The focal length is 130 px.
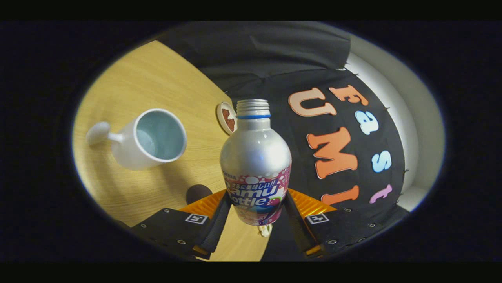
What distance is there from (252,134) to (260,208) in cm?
8.1

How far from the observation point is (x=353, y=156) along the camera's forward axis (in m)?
0.624

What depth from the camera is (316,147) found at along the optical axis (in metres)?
0.707

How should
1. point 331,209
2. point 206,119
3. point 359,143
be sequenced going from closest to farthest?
point 331,209, point 206,119, point 359,143

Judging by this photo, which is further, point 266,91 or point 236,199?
point 266,91

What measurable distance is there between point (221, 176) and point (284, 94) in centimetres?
73.3

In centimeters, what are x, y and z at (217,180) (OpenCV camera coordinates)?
(-11.5, 11.9, 37.6)

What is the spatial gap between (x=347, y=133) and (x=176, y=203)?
35.53 inches

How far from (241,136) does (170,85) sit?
1.074 ft

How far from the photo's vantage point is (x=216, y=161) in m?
0.411

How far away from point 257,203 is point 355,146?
820 millimetres

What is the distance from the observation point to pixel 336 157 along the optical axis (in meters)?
0.663

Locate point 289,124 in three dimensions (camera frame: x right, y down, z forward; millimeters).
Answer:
(216, -161, 779)

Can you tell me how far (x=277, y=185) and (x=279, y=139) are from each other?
0.146ft

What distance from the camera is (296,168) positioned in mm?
728

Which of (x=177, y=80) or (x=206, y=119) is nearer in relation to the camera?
(x=177, y=80)

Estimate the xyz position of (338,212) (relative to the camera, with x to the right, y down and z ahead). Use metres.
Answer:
(0.065, 0.059, 0.071)

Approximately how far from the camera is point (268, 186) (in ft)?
0.331

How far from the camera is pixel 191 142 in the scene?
12.21 inches

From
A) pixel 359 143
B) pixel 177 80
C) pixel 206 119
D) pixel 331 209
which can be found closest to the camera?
pixel 331 209

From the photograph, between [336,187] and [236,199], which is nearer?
[236,199]

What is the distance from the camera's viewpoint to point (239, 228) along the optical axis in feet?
1.207

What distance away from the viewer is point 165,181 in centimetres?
19.6
